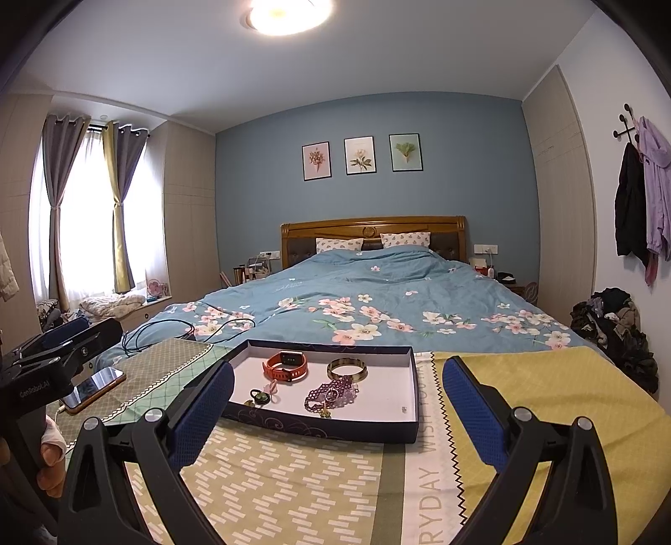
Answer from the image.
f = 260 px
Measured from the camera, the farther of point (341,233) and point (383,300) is point (341,233).
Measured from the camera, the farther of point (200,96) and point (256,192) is point (256,192).
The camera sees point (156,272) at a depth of 222 centimetres.
